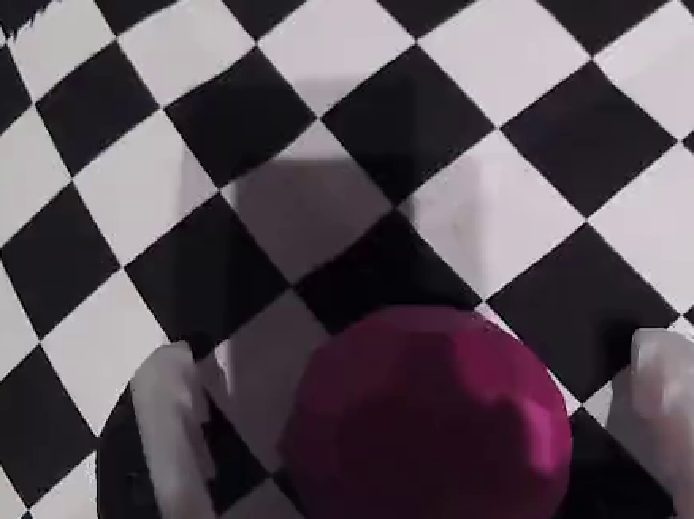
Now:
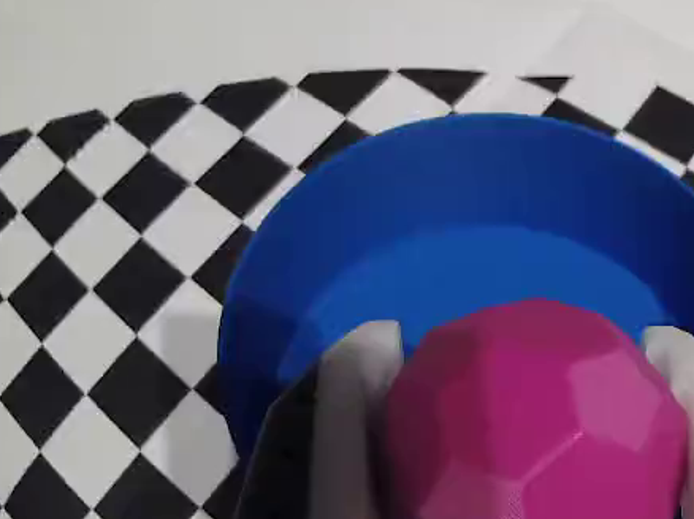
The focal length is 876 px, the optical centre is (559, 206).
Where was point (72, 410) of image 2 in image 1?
out of view
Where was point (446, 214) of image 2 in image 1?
out of view
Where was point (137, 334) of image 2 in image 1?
out of view
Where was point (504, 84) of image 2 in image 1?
out of view
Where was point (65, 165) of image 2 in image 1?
out of view
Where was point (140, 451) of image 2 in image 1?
[591, 58]
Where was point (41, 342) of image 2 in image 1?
out of view
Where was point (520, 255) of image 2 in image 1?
out of view
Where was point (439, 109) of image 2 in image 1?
out of view
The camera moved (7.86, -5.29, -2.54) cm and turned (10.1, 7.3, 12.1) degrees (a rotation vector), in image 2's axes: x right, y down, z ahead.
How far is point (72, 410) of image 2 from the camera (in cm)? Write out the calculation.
In image 1: out of view, so can't triangulate
Estimated depth ≈ 16.8 cm
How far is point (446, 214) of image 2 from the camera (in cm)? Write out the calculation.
In image 1: out of view, so can't triangulate
Estimated depth ≈ 20.2 cm
